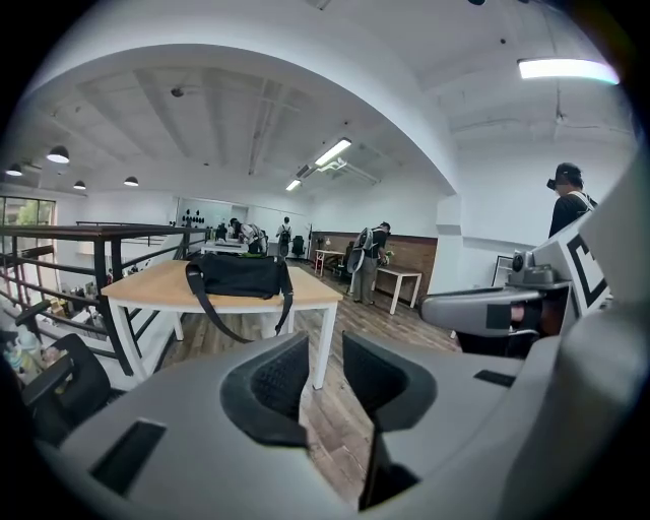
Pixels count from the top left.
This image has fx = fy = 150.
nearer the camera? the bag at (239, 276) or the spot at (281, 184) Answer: the bag at (239, 276)
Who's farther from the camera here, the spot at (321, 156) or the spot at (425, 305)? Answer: the spot at (321, 156)
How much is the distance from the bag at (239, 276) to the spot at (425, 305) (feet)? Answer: 2.3 feet
